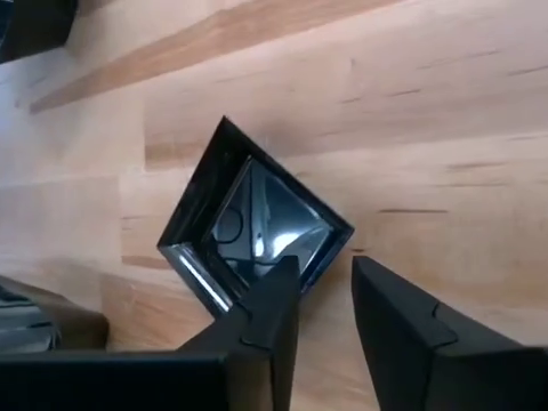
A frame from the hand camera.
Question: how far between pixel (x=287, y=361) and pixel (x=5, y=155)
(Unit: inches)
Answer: ~10.9 in

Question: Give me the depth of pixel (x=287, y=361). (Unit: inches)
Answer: ~3.0 in

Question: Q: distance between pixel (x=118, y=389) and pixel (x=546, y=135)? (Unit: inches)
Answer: ~4.2 in

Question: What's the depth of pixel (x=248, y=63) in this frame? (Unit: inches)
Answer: ~5.6 in

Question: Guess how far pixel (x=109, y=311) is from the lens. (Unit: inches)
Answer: ~8.0 in

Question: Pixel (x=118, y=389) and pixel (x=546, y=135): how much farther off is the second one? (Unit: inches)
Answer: ~2.1 in

